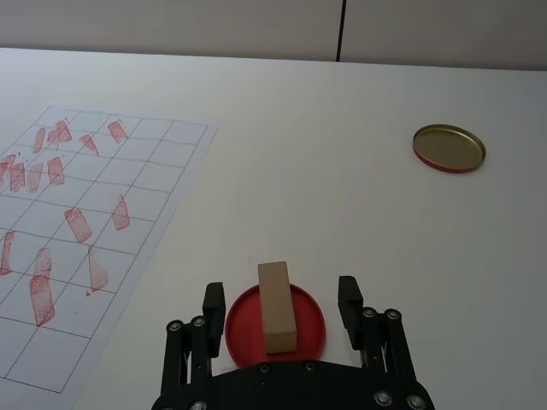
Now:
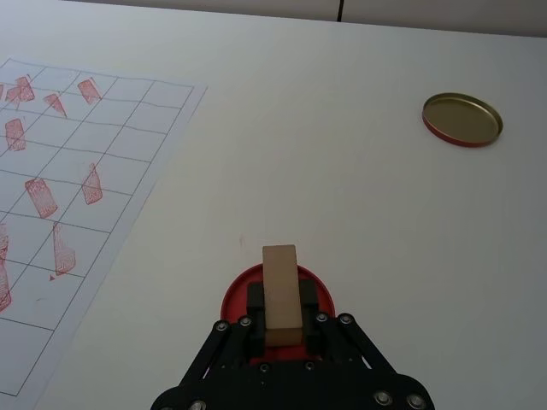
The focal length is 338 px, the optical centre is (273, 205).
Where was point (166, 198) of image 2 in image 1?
[184, 224]
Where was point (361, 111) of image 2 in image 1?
[356, 143]
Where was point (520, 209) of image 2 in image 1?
[502, 228]
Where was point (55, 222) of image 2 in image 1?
[90, 246]
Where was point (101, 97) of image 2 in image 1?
[128, 136]
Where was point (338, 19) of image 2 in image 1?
[337, 58]
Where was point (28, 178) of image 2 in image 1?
[67, 208]
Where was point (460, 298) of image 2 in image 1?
[445, 309]
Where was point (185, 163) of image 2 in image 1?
[200, 193]
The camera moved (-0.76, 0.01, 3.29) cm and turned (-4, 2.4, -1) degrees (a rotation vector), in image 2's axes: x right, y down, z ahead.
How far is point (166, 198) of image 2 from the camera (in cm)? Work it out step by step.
Same point in image 1: (184, 224)
Lens distortion: small
Without the rotation = (184, 224) rotated by (4, -2.4, 1) degrees = (169, 199)
Disparity in x = 169 − 166 = 3 px, too small to triangulate
Depth ≈ 24.6 cm
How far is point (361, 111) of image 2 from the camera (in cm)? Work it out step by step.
Same point in image 1: (356, 143)
Lens distortion: small
Without the rotation = (356, 143) rotated by (4, -2.4, 1) degrees = (344, 120)
Disparity in x = 344 − 361 = -17 px
Pixels from centre = 344 − 273 = 71 px
Depth = (focal length × move right − pixels from centre × move ahead) / disparity = (338 × (-0.76) − 71 × 3.29) / (-17) = (-256.88 − 233.59) / (-17) = -490.47 / (-17) = 28.9 cm
